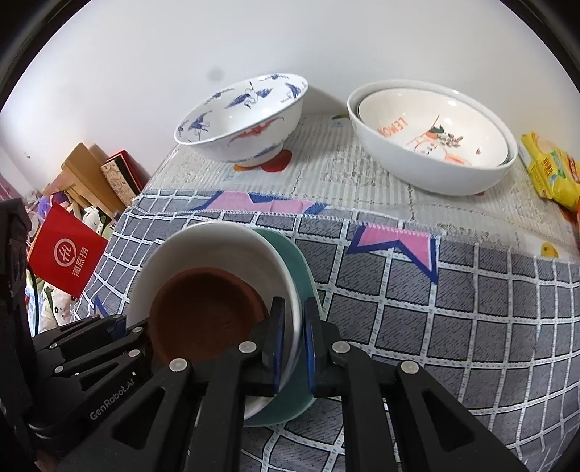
How far away from the viewer does the point at <200, 265> sit, in m? Answer in JSON. -> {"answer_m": 0.149}
From the camera's point of view, is the point at <335, 165> or the point at <369, 324> farther away? Answer in JSON. -> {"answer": "point at <335, 165>"}
Which one is more distant from the lens: the point at <331, 316> or the point at <374, 368>? Answer in JSON. -> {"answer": "point at <331, 316>"}
Is the point at <395, 249> at less than 0.1 m from the camera? Answer in JSON. -> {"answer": false}
What distance is there between the point at <200, 265> and the point at <458, 349>, in m? Answer in JSON. -> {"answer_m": 0.204}
